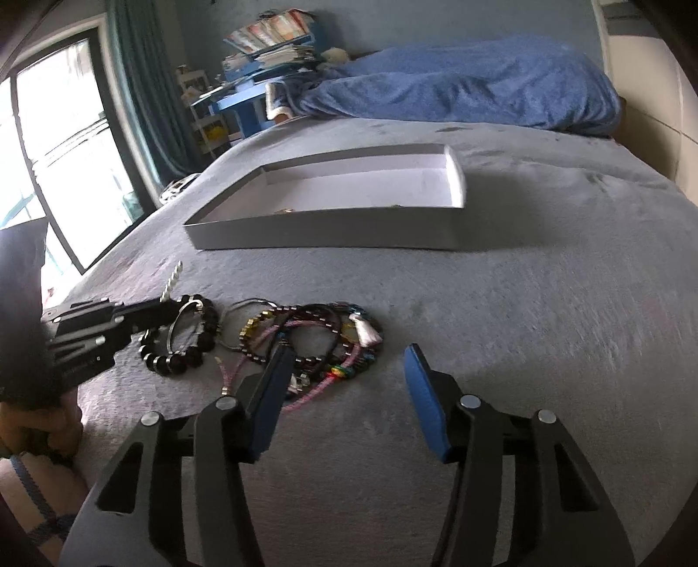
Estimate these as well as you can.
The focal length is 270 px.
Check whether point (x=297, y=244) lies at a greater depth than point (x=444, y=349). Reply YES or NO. YES
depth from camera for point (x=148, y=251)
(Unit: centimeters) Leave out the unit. 34.3
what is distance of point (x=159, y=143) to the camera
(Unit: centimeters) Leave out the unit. 139.7
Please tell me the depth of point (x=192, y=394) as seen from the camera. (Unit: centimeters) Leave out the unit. 14.0
